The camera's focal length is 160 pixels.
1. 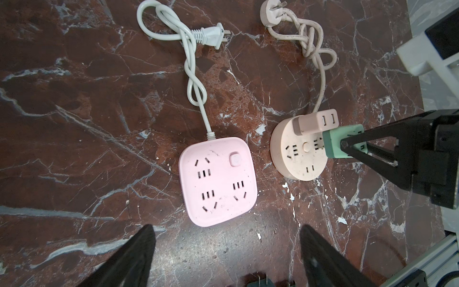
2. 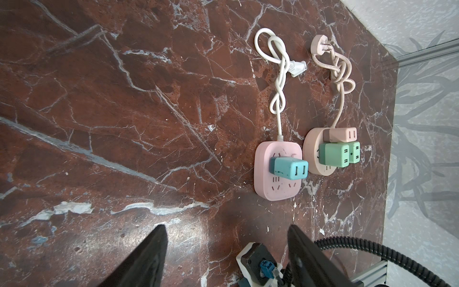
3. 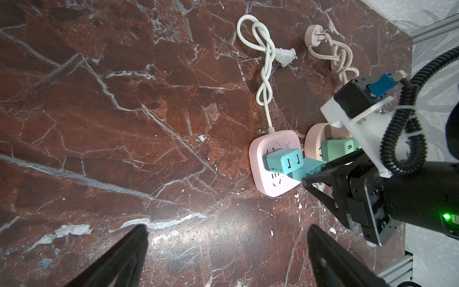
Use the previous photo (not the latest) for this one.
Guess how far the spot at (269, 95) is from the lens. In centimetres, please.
30.8 centimetres
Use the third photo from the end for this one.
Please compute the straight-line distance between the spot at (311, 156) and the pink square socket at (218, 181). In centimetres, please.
16.4 centimetres
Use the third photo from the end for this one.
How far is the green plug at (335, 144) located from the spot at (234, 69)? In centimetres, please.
18.6 centimetres
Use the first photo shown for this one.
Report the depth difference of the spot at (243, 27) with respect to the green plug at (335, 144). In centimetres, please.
3.9 centimetres
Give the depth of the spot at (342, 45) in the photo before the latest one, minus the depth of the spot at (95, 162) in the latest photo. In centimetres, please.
23.1 centimetres
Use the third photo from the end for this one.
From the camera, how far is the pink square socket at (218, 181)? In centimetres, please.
20.6 centimetres
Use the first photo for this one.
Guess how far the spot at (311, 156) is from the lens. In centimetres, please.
26.7 centimetres
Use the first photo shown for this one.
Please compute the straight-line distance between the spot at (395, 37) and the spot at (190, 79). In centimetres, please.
59.1 centimetres
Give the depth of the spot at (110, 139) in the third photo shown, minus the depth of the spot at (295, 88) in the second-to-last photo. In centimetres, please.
-14.2 centimetres
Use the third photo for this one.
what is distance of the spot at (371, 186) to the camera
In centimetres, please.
15.1 centimetres
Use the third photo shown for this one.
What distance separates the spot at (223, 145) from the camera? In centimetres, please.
26.6 centimetres
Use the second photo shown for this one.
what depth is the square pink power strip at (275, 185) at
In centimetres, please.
28.2 centimetres
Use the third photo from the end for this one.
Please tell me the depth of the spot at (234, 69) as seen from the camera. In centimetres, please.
26.1 centimetres
